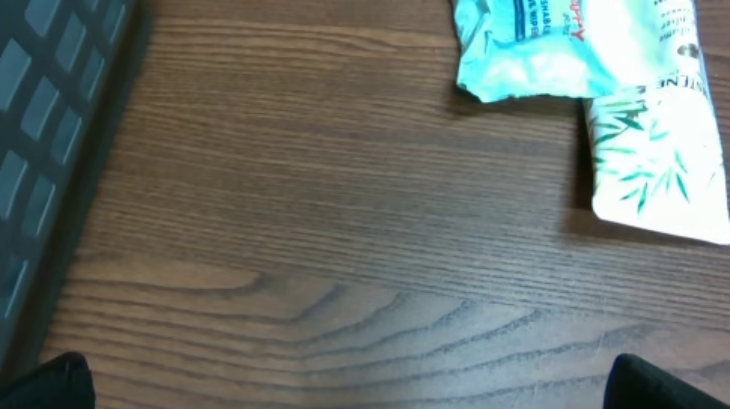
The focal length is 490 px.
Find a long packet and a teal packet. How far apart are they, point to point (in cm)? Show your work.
Long packet: pixel (655, 137), depth ≈ 22.4 cm
Teal packet: pixel (527, 51), depth ≈ 24.4 cm
Offset in the image plane ≈ 6.9 cm
Depth offset = 24.4 − 22.4 = 2.0 cm
Straight-line distance = √(offset in the image plane² + depth offset²) = √(6.9² + 2.0²) = 7.2 cm
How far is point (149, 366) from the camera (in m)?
0.233
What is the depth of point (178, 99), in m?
0.292
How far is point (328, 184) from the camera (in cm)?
26.2
